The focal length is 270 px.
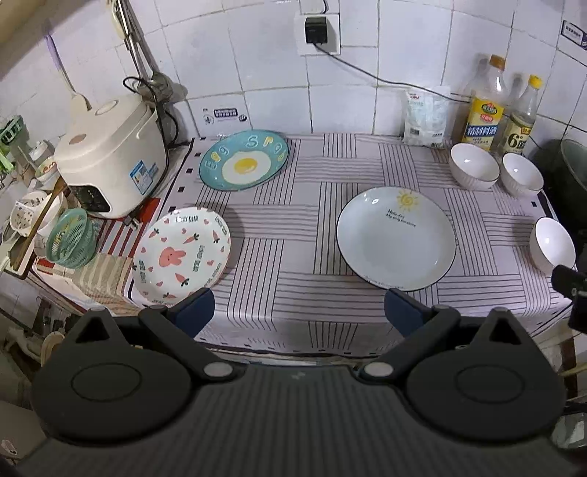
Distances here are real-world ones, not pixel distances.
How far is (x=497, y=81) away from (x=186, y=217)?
70.7 cm

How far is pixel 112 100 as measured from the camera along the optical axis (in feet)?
1.637

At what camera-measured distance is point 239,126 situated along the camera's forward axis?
2.119ft

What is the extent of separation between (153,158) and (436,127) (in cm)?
63.3

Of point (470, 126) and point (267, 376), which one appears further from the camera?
point (470, 126)

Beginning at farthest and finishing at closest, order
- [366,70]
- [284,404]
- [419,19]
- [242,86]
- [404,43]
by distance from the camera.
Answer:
[242,86]
[366,70]
[404,43]
[419,19]
[284,404]

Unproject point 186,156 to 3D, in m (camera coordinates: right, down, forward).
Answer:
(-0.280, -0.197, 0.641)

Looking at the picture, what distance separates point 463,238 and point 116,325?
1.688 feet

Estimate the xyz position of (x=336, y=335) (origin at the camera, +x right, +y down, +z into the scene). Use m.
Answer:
(0.067, 0.171, 0.438)

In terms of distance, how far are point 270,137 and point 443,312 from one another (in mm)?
589

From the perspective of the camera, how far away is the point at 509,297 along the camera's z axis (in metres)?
0.363

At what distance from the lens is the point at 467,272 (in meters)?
0.400

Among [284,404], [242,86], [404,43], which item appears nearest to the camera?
[284,404]

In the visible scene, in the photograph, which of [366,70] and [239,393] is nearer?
[239,393]

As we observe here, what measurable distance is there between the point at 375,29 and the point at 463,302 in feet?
1.658

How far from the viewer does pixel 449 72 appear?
1.394 feet

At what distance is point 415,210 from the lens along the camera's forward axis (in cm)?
47.5

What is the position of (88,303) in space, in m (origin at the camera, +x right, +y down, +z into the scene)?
(-0.556, 0.188, 0.565)

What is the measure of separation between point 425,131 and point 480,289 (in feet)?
1.126

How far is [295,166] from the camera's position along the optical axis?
574 mm

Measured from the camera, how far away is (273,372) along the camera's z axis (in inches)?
2.45

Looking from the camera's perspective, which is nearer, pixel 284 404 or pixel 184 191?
pixel 284 404

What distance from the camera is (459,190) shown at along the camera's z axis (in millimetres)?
493
